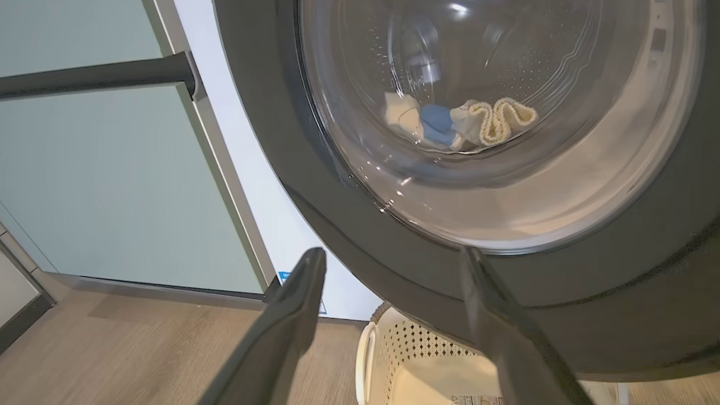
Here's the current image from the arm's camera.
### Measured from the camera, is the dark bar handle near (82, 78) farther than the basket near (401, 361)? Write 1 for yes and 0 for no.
0

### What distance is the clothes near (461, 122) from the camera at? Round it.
~45 cm

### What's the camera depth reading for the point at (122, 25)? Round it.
~39 cm

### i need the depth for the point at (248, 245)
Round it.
~58 cm

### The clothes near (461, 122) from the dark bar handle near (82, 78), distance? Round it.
~49 cm

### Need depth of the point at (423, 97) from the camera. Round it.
~44 cm

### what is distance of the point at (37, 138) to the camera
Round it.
~54 cm

